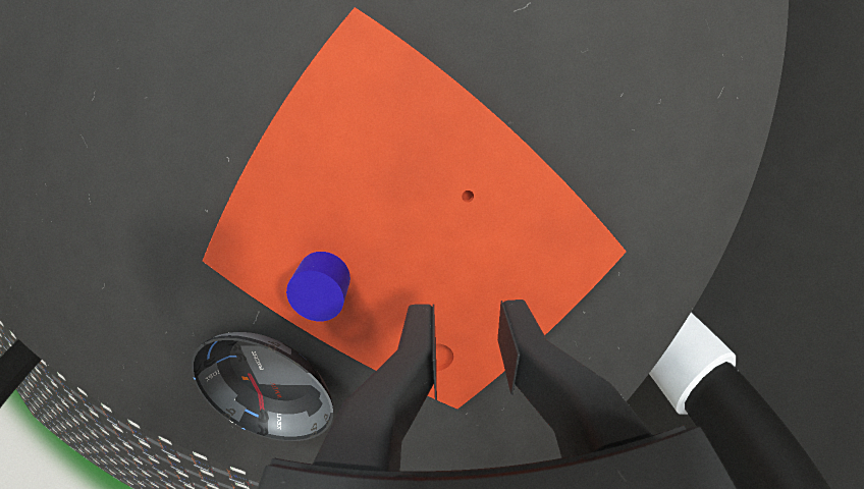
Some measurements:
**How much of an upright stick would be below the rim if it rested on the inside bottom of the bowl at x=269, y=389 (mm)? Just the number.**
26

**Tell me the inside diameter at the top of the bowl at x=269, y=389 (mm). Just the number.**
101

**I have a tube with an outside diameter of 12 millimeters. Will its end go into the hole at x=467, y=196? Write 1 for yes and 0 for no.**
0

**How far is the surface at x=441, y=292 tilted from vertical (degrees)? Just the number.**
90

